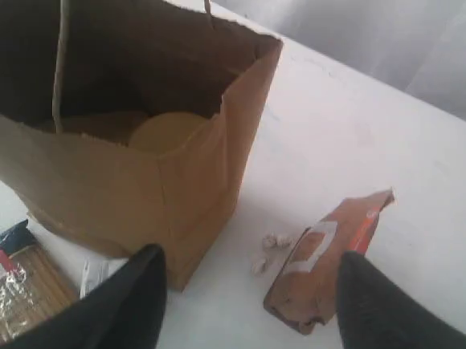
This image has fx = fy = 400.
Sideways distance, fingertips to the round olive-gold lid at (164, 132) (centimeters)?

Left by 8.3 centimeters

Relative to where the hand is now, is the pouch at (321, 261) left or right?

Right

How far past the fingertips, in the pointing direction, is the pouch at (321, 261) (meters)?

About 0.211 meters

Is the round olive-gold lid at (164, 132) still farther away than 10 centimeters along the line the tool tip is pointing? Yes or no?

Yes

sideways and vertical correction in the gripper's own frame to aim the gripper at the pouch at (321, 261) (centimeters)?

Right by 6.3 centimeters; down by 13.0 centimeters

